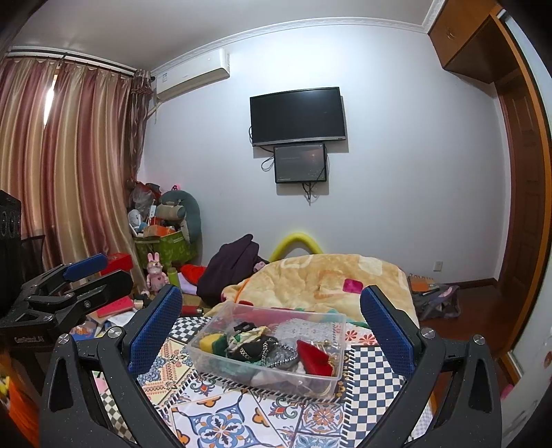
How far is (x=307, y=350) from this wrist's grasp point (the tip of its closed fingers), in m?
0.245

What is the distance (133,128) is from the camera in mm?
1751

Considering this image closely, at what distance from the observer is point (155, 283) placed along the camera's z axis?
1119mm

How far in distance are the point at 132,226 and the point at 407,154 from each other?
8.263ft

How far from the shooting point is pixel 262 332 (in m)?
0.339

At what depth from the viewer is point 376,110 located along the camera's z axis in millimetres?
1333

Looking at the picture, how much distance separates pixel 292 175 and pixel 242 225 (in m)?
0.628

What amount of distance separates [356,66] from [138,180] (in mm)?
2443

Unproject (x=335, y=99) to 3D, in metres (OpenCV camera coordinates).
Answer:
(0.496, -0.982, 1.353)

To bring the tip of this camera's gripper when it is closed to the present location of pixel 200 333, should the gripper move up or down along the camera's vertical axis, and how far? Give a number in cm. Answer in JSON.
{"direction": "down", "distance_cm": 15.8}

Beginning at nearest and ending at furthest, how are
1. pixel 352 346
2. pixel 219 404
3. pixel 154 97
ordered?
1. pixel 219 404
2. pixel 352 346
3. pixel 154 97

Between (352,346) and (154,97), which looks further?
(154,97)

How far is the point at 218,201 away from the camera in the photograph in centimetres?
188.7

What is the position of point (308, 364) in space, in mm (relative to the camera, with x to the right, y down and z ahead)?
(59, 207, 275)

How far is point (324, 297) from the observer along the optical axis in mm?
765

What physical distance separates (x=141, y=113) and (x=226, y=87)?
1.027 m

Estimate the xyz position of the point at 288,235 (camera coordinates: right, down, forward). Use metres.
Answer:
(0.158, 0.057, 1.764)

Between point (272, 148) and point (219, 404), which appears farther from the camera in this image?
point (272, 148)

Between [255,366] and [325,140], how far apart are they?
60.79 inches

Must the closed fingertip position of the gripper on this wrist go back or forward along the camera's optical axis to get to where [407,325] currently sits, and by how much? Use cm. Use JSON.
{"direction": "back", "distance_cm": 5.9}

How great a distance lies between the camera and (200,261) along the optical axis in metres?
2.074

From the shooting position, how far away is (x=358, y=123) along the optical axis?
1407 millimetres

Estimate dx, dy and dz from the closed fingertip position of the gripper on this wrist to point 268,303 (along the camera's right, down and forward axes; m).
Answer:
(-0.007, 0.257, 0.679)

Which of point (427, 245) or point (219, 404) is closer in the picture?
point (219, 404)

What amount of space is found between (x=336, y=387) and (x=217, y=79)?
7.409 feet

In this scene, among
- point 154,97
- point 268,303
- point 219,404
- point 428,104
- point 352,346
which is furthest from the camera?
point 154,97

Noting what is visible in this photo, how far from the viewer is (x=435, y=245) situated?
4.614ft
